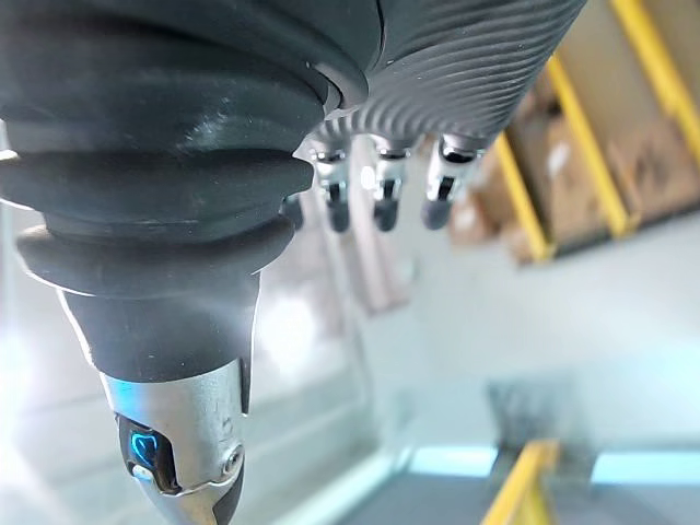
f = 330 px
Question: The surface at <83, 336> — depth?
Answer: 70 mm

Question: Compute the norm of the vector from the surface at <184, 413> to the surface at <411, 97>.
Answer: 97 mm

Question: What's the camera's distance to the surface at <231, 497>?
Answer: 95 mm

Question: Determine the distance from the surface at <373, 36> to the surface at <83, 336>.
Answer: 83 mm

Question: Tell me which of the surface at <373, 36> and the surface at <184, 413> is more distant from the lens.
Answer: the surface at <184, 413>

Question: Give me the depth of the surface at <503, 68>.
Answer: 74 mm

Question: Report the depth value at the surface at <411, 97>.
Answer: 83 mm

